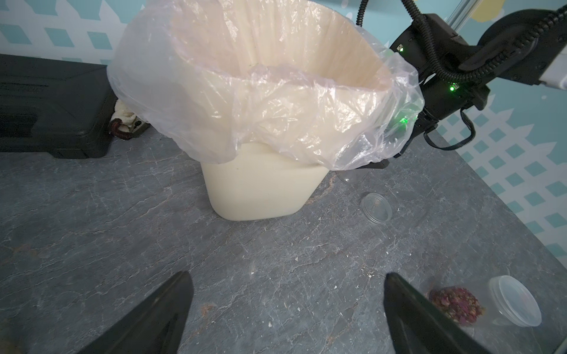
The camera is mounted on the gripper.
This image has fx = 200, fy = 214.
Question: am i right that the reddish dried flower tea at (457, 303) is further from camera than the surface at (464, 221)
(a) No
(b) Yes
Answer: (a)

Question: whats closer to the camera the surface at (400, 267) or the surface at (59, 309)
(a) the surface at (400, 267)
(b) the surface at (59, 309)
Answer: (b)

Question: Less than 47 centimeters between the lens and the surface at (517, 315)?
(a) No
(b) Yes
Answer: (b)

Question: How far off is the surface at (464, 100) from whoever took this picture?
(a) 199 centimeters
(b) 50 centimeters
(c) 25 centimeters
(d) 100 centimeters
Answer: (c)

